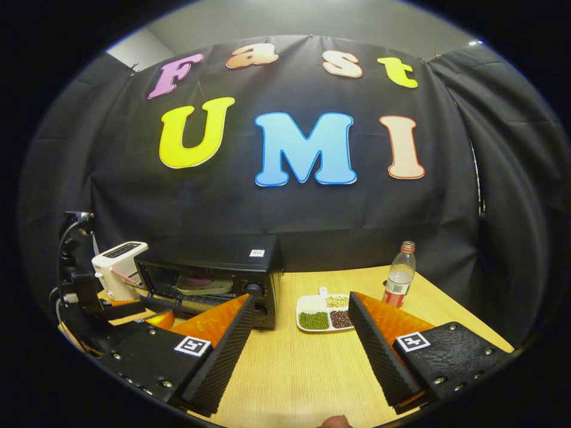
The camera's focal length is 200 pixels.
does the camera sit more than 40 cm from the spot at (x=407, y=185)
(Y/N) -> Y
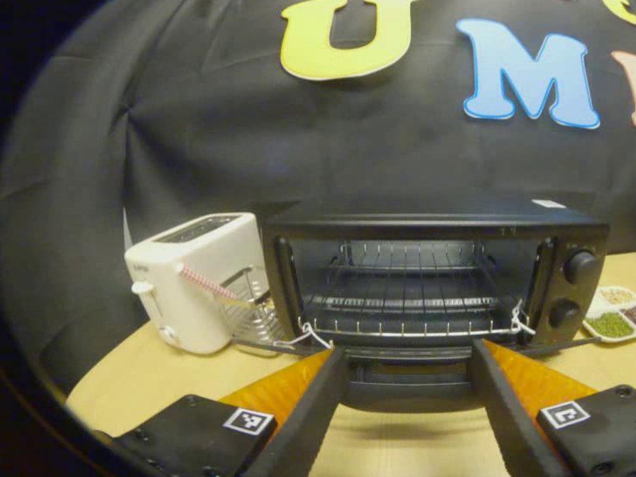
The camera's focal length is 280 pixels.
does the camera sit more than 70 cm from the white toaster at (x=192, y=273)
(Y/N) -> N
